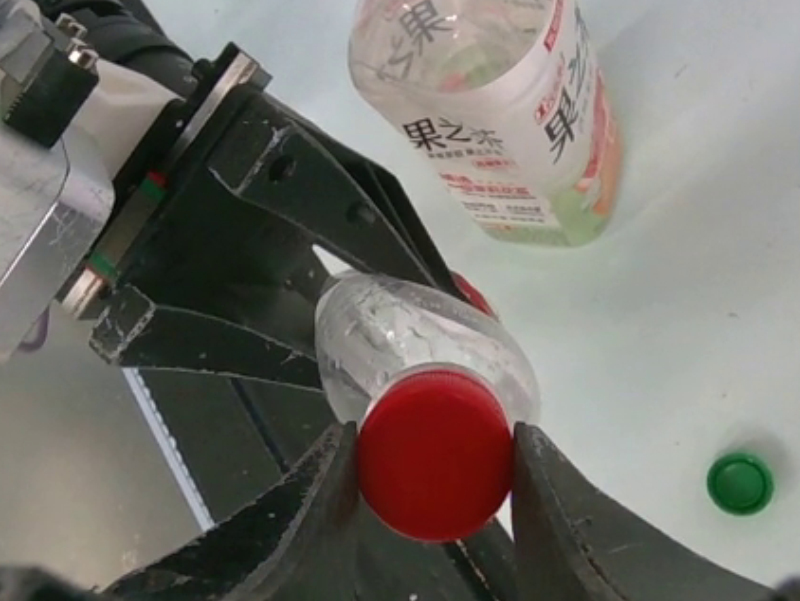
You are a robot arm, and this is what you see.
If the image were rotated a full 360 degrees, which side would the green cap at pixel 740,478 be on, right or left? -> right
Sliding the green cap at pixel 740,478 toward the red cap at pixel 436,442? Push it left or right, as the camera sees it? -> left
